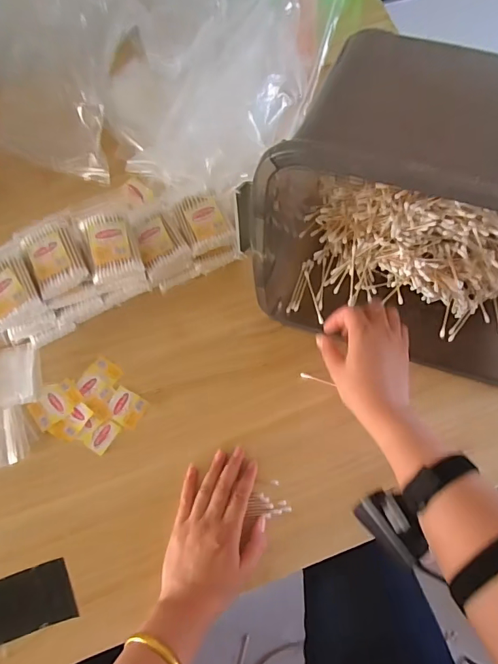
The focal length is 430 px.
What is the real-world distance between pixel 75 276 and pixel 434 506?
41.9 cm

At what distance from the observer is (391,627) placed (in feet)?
1.33

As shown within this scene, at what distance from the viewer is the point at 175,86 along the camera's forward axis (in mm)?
566

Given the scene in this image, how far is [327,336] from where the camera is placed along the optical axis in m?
0.48

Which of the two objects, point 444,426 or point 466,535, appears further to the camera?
point 444,426

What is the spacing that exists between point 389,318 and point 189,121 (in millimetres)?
340

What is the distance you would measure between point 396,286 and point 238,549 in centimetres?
34.8

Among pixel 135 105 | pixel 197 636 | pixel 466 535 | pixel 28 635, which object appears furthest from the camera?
pixel 135 105

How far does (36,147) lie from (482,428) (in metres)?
0.66

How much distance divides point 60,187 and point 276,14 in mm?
339

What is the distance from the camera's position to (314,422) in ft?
1.60

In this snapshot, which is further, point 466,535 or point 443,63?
point 443,63

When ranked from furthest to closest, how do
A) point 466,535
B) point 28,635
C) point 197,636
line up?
point 28,635
point 197,636
point 466,535

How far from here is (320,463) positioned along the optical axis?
18.51 inches

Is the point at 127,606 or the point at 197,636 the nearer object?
the point at 197,636

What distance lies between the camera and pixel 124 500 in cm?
47.7

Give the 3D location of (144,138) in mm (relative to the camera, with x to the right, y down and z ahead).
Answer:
(-135, -248, 612)

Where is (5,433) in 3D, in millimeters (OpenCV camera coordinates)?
(-278, 118, 502)

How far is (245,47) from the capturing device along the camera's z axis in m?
0.56

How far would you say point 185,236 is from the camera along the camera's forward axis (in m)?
0.52

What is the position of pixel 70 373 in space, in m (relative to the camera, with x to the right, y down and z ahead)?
(-0.213, 0.053, 0.529)

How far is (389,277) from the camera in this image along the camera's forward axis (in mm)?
527

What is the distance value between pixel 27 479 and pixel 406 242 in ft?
1.66
